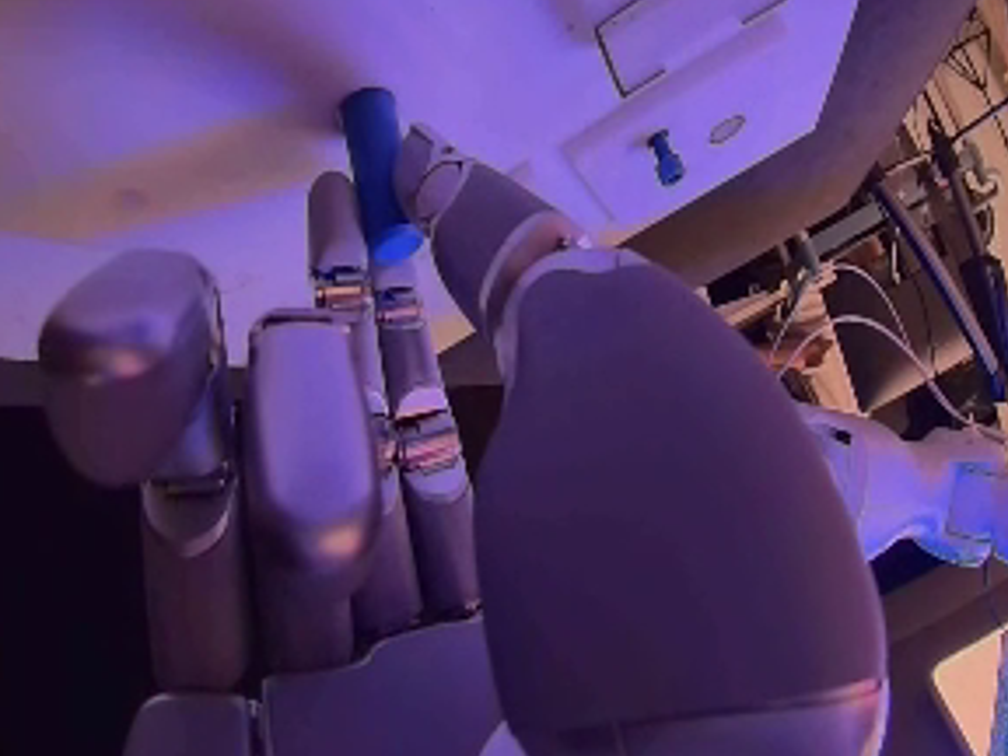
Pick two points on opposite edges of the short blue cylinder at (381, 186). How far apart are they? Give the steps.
True size: about 4.5 cm
Edge pixels: (362, 89), (397, 260)
Size in the image = sqrt((397 - 362)^2 + (260 - 89)^2) = 175 px
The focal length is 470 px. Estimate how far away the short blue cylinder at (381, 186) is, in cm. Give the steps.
Depth = focal length * true size / size in the image = 470 * 4.5 / 175 = 12.1 cm
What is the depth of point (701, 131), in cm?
22.8
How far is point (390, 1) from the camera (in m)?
0.115
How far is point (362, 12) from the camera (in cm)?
11.4
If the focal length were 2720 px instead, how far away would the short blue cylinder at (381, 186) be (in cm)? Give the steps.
Depth = focal length * true size / size in the image = 2720 * 4.5 / 175 = 69.9 cm
